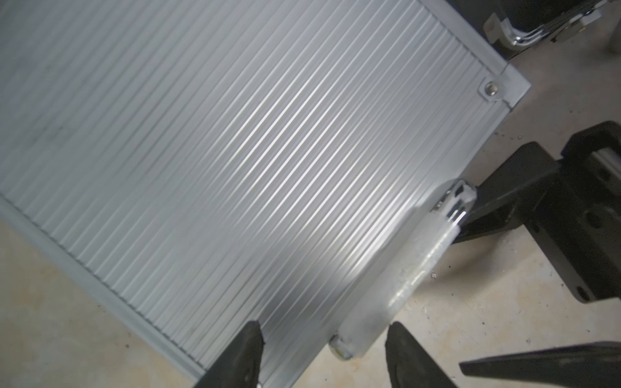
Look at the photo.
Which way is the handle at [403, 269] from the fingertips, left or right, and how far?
right 3.6 cm
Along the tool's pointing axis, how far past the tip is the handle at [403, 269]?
~0.8 cm
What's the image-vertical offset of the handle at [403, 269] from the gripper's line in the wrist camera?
up 2.4 cm
